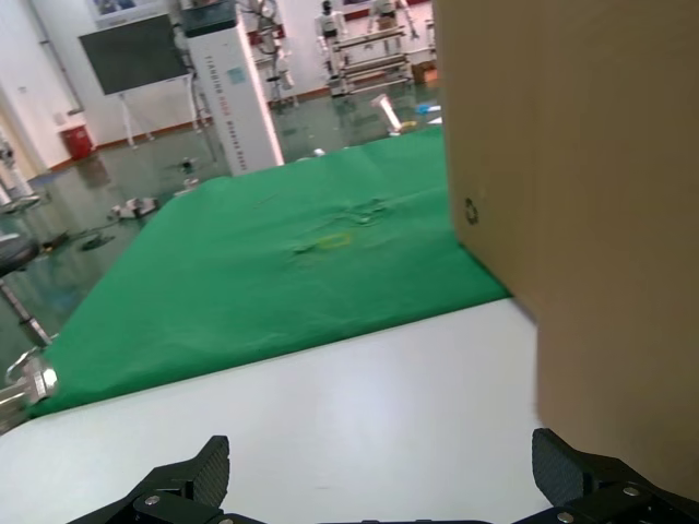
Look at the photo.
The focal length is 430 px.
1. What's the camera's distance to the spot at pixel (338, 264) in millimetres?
Maybe 433 millimetres.
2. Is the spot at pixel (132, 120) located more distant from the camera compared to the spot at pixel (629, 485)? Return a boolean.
True
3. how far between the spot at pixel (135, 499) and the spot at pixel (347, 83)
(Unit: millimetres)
Around 5745 millimetres.
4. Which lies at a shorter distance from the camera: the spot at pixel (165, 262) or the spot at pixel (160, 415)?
I'd say the spot at pixel (160, 415).
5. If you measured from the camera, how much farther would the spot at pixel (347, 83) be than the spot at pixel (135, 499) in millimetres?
5274 millimetres.
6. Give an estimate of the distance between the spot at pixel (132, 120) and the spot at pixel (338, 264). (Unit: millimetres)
Looks like 6058 millimetres.
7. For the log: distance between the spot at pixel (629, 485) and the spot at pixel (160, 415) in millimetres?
Roughly 286 millimetres.
